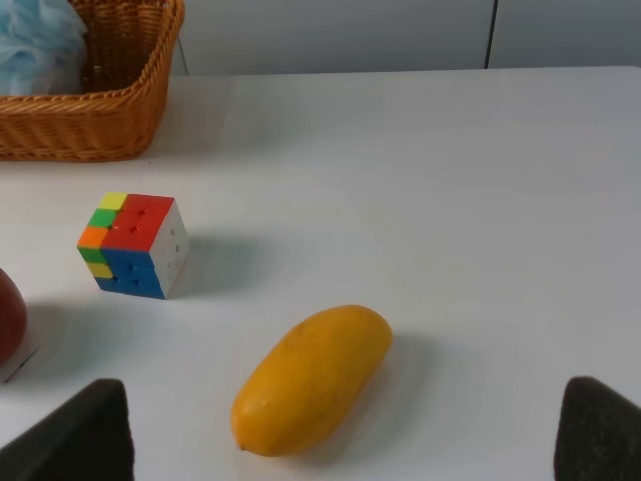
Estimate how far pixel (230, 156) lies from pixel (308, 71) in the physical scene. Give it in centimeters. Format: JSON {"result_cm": 18.4}
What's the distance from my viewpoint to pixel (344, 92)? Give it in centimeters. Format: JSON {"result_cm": 58.6}
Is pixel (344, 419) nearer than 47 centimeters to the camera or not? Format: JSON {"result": true}
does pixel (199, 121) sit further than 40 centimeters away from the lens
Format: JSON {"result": true}
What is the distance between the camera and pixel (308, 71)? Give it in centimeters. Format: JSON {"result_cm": 66.5}
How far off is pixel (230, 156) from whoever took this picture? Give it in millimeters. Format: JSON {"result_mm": 536}
